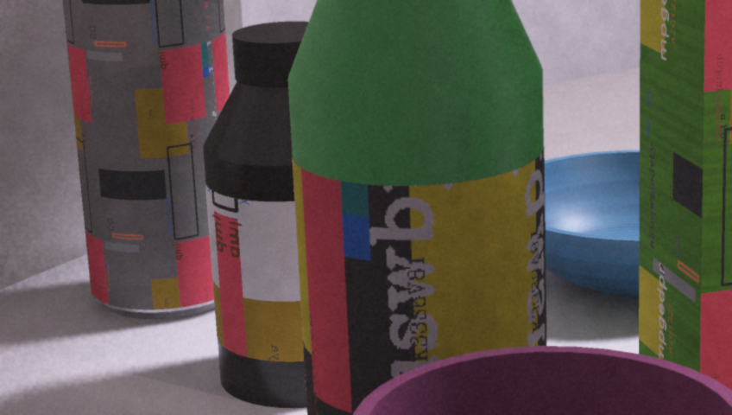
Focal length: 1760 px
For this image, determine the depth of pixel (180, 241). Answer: approximately 23.2 inches
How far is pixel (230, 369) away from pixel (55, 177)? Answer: approximately 5.9 inches
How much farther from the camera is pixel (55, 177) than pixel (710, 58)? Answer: approximately 7.9 inches
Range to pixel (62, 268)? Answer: approximately 25.8 inches
